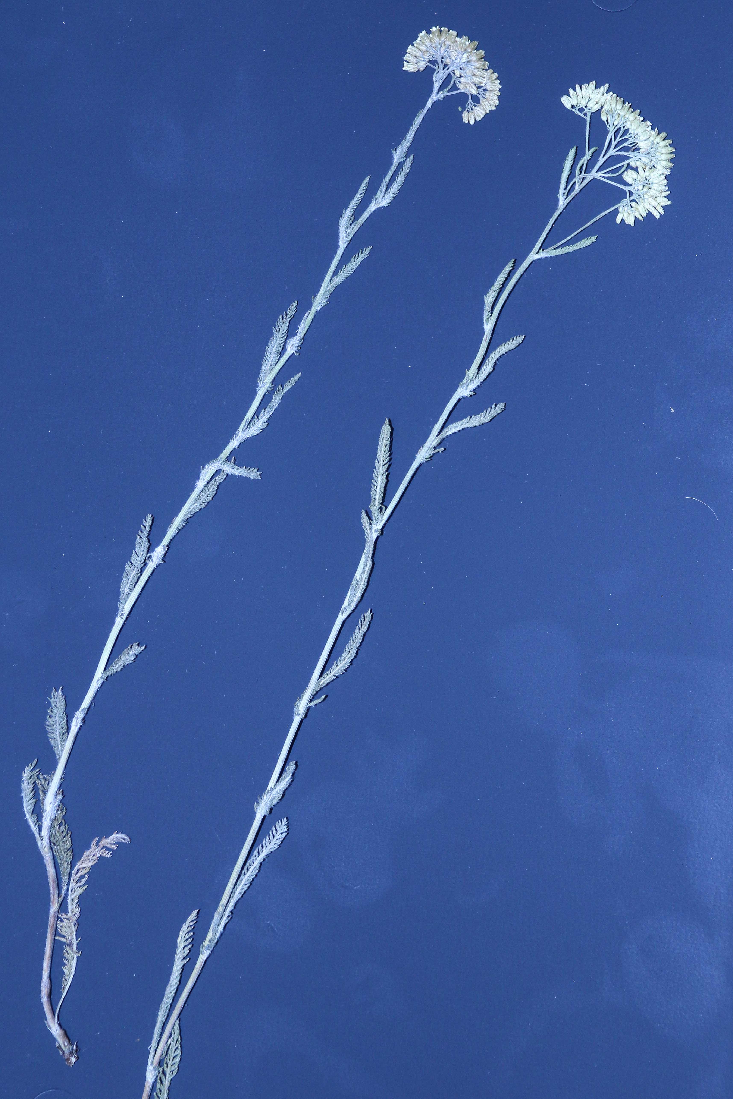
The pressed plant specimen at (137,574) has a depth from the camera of 260 mm.
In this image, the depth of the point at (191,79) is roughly 276 mm.
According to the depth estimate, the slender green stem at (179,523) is 258 mm from the camera.
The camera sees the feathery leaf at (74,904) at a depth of 258 mm.
